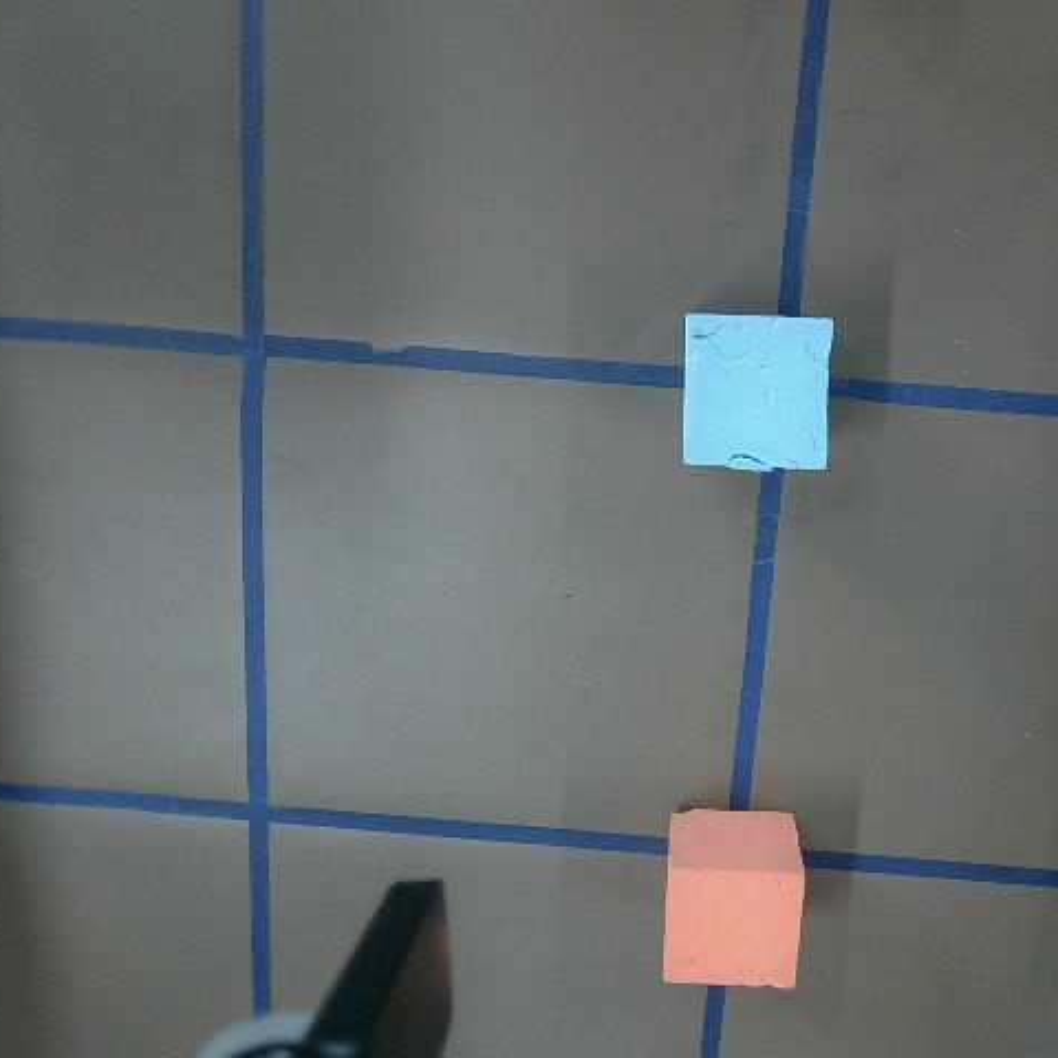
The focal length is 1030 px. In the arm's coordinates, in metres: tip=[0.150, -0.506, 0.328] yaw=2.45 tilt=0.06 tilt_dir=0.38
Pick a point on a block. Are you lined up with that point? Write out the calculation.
Block: pixel (732, 860)
Going straight down, the gripper lands at: (722, 538)
Offset right in the picture ~ 0.002 m
Offset up in the picture ~ -0.145 m
Picture right, in the arm's axes = (cos(yaw), sin(yaw)) = (cos(2.45), sin(2.45)) = (-0.770, 0.638)
Picture up, in the arm's axes = (-sin(yaw), cos(yaw)) = (-0.638, -0.770)
Move = offset right * picture right + offset up * picture up = 0.002 * (-0.770, 0.638) + (-0.145) * (-0.638, -0.770) = (0.091, 0.113) m
Target = tip + move = (0.150, -0.506) + (0.091, 0.113) = (0.241, -0.393) m
Length of the move = sqrt(0.091**2 + 0.113**2) = 0.145 m
Lined up (within 0.02 m)? 0.145 >= 0.02, so no
